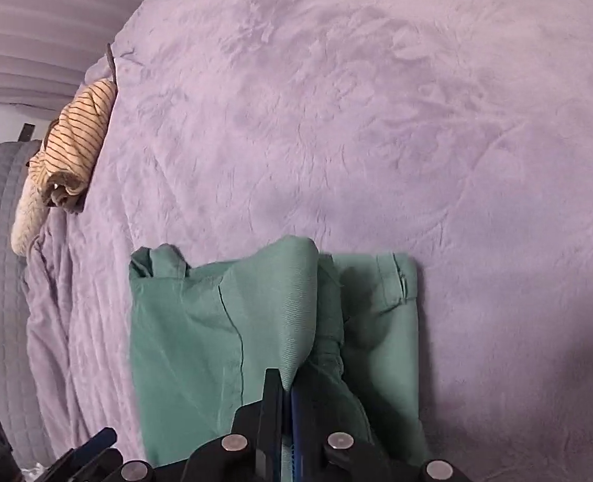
- So how much further back is the spot at (476, 231) than the spot at (544, 219), then (millimetres)?
- The offset in depth of the spot at (476, 231) relative to the spot at (544, 219) is 22 millimetres.
- So how much further back is the spot at (70, 116) than the spot at (386, 481), then (millimetres)?
- The offset in depth of the spot at (70, 116) relative to the spot at (386, 481) is 609 millimetres.
- So how much further back is the spot at (316, 142) than the spot at (536, 356), then (millimetres)?
- The offset in depth of the spot at (316, 142) relative to the spot at (536, 356) is 97 millimetres.
- Tell me the distance from the viewpoint to the spot at (87, 413). Use millimetres.
- The spot at (87, 413) sits 533 millimetres from the camera.
